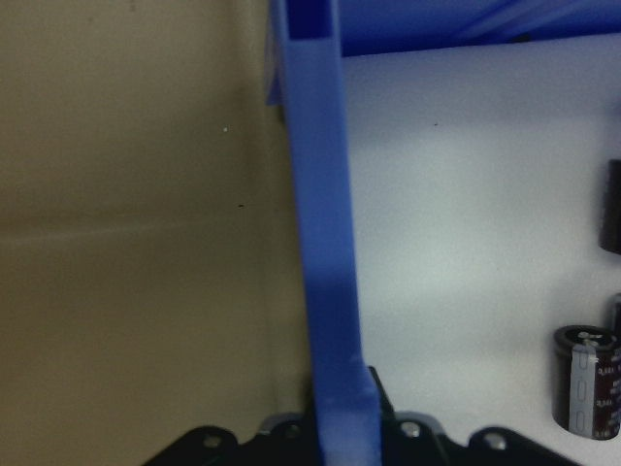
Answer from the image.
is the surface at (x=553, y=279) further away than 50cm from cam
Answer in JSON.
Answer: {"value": false}
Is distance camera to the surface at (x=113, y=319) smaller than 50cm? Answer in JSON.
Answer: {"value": true}
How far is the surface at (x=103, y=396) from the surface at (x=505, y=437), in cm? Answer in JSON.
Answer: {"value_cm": 21.4}
